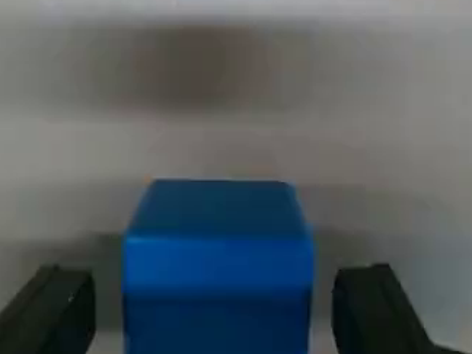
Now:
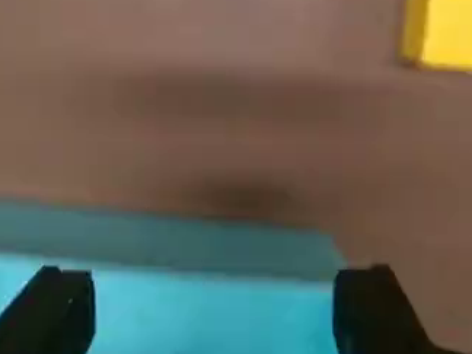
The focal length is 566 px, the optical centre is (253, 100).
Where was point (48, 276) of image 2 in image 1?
on the gripper
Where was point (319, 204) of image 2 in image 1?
out of view
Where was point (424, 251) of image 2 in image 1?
out of view
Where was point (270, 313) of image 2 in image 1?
out of view
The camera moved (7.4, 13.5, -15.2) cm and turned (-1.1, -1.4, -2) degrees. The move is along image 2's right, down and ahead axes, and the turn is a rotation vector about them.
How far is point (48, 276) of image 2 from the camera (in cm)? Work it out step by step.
In image 1: it moves with the camera, so can't triangulate
Estimated depth ≈ 13.0 cm
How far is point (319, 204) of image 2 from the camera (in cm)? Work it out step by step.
In image 1: out of view, so can't triangulate
Estimated depth ≈ 37.2 cm
